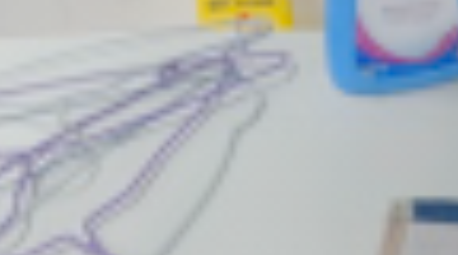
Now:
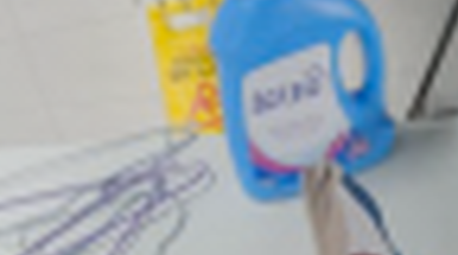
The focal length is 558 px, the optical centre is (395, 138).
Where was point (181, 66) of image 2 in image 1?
out of view
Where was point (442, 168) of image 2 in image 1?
out of view
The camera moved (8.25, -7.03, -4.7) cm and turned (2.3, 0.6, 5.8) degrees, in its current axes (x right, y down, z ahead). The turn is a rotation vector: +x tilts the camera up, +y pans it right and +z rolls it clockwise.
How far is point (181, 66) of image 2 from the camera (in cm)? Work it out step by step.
Same point in image 1: out of view, so can't triangulate
Depth ~ 144.7 cm
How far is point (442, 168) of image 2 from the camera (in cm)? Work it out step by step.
Same point in image 1: out of view, so can't triangulate
Depth ~ 52.1 cm
